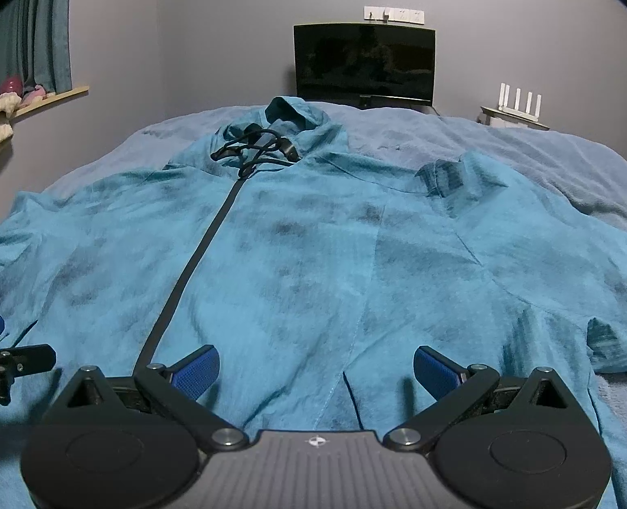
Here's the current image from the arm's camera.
**Question:** What depth does the camera see the bed at pixel (518, 151) at? Round it.
**Answer:** 63 cm.

**Question:** camera to the spot at (476, 69) distance pls
Round it.
**Answer:** 152 cm.

**Question:** Report the point-to-point distance between the spot at (311, 286) and the spot at (476, 69). Round it.
**Answer:** 208 cm.

